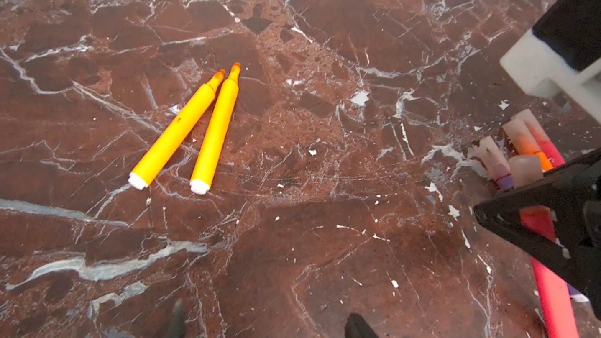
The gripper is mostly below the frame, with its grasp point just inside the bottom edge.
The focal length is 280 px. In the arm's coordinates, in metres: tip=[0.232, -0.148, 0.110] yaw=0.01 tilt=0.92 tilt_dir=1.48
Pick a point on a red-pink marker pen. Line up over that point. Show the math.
Red-pink marker pen: pixel (556, 312)
Going straight down, the gripper lands at: (243, 326)
Offset right in the picture ≈ 0.224 m
Offset up in the picture ≈ 0.005 m
Picture right, in the arm's axes = (cos(yaw), sin(yaw)) = (cos(0.01), sin(0.01)) = (1.000, 0.010)
Picture up, in the arm's axes = (-sin(yaw), cos(yaw)) = (-0.010, 1.000)
Move = offset right × picture right + offset up × picture up = 0.224 × (1.000, 0.010) + 0.005 × (-0.010, 1.000) = (0.224, 0.007) m
Goal = tip + move = (0.232, -0.148) + (0.224, 0.007) = (0.456, -0.141) m
Distance to move = √(0.224² + 0.007²) = 0.224 m
Lined up to begin with (within 0.02 m)? 0.224 ≥ 0.02, so no
